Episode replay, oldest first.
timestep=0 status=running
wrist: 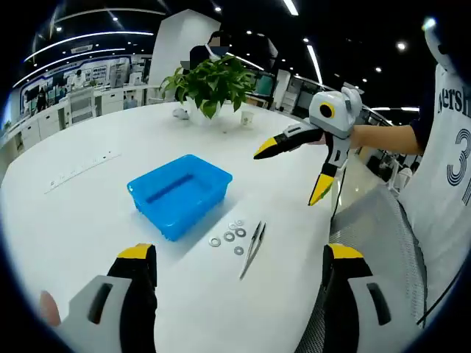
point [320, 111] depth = 20.9 centimetres
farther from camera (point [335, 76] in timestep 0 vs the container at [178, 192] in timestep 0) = Point [335, 76] in timestep 0
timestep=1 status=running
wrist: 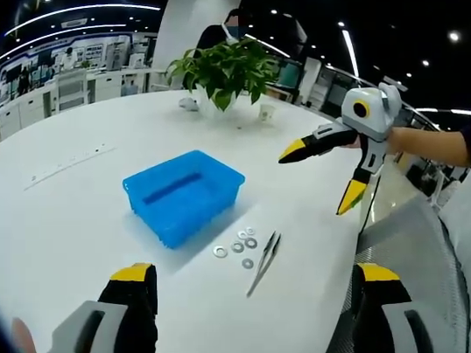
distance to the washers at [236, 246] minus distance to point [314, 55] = -441.0 centimetres
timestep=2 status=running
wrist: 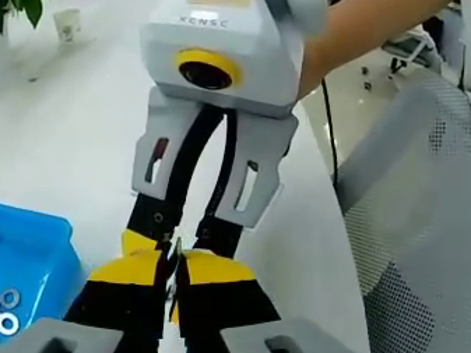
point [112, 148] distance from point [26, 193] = 12.0 centimetres
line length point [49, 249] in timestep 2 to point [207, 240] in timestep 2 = 15.9 centimetres
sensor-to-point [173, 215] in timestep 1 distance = 27.3 centimetres
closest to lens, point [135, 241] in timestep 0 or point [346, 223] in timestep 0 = Point [135, 241] in timestep 0
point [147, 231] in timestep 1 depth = 24.1 centimetres
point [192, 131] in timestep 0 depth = 60.3 centimetres
